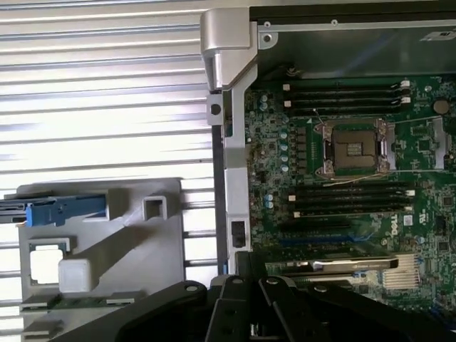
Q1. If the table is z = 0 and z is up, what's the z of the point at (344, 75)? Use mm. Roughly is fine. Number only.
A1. 17

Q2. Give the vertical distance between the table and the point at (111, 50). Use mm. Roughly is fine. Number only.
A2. 0

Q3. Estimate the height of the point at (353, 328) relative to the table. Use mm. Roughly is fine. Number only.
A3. 284

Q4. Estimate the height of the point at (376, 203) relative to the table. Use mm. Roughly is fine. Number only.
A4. 21

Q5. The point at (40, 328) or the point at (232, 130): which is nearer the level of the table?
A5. point at (40, 328)

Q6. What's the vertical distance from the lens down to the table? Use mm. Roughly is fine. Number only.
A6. 372

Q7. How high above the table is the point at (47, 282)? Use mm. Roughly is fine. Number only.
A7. 23

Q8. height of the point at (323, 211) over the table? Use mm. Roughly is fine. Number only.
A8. 21

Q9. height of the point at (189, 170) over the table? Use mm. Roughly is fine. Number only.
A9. 0

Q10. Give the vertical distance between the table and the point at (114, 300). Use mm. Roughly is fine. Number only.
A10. 28

